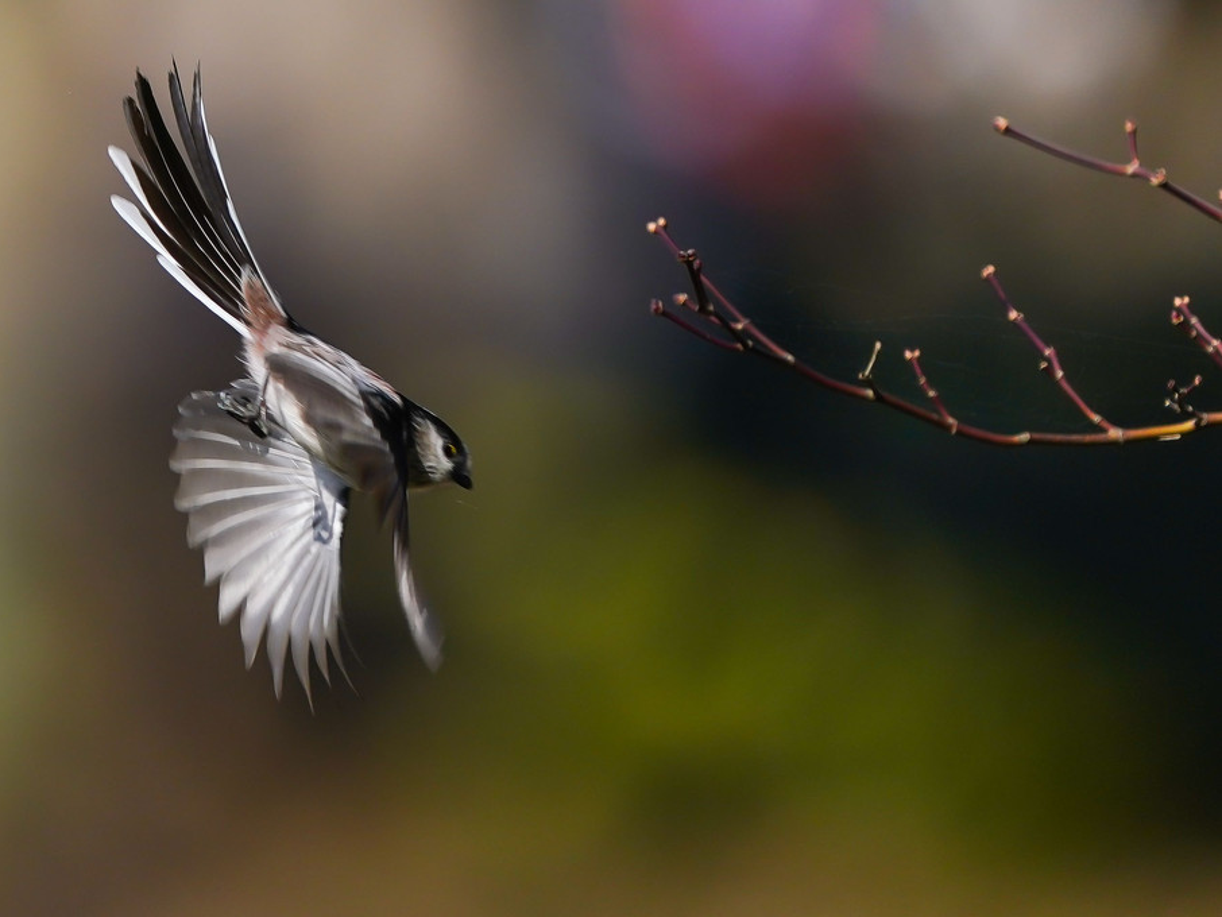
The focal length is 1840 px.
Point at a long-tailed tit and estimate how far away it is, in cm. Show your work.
Pixel: (274, 417)
Edges: (142, 76), (340, 664)
Apparent size = √((340 − 142)² + (664 − 76)²) = 620 px
Physical size ≈ 12.5 cm
Distance from the camera = focal length × physical size ÷ apparent size = 1840 × 12.5 ÷ 620 = 37.1 cm
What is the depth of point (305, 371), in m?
0.350
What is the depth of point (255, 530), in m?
0.407
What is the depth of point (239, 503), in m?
0.407
